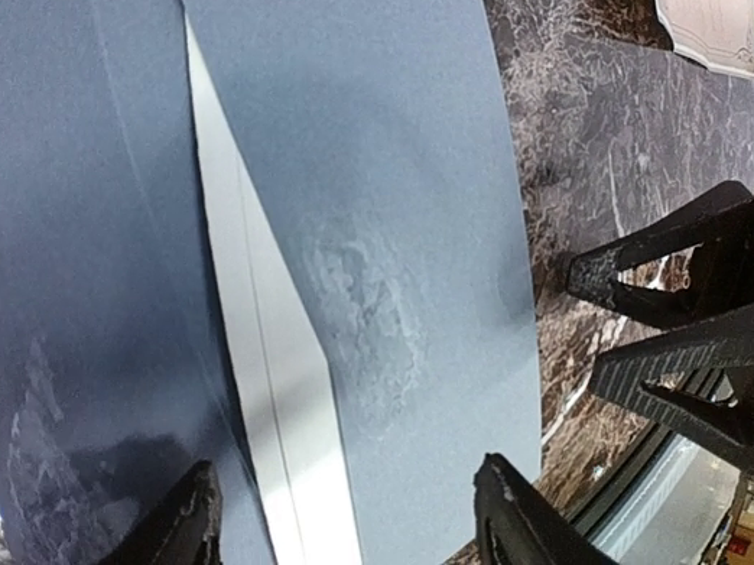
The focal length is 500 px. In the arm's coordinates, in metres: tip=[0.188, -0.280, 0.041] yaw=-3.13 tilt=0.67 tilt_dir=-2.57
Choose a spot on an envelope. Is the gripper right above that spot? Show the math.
Envelope: pixel (246, 260)
Where the gripper would land: (284, 428)
Error right in the picture ≈ -0.006 m
Error up in the picture ≈ 0.044 m
Picture right, in the arm's axes = (cos(yaw), sin(yaw)) = (cos(-3.13), sin(-3.13)) = (-1.000, -0.012)
Picture up, in the arm's axes = (-sin(yaw), cos(yaw)) = (0.012, -1.000)
Move = error right × picture right + error up × picture up = -0.006 × (-1.000, -0.012) + 0.044 × (0.012, -1.000) = (0.007, -0.044) m
Target = tip + move = (0.188, -0.280) + (0.007, -0.044) = (0.195, -0.324) m
Distance to move = √(0.007² + (-0.044)²) = 0.045 m
Lined up (within 0.02 m)? 0.045 ≥ 0.02, so no
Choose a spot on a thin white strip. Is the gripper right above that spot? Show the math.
Thin white strip: pixel (279, 359)
Where the gripper would land: (284, 428)
Error right in the picture ≈ 0.000 m
Error up in the picture ≈ 0.019 m
Picture right, in the arm's axes = (cos(yaw), sin(yaw)) = (cos(-3.13), sin(-3.13)) = (-1.000, -0.012)
Picture up, in the arm's axes = (-sin(yaw), cos(yaw)) = (0.012, -1.000)
Move = error right × picture right + error up × picture up = 0.000 × (-1.000, -0.012) + 0.019 × (0.012, -1.000) = (0.000, -0.019) m
Target = tip + move = (0.188, -0.280) + (0.000, -0.019) = (0.188, -0.299) m
Distance to move = √(0.000² + (-0.019)²) = 0.019 m
Lined up (within 0.02 m)? 0.019 < 0.02, so yes
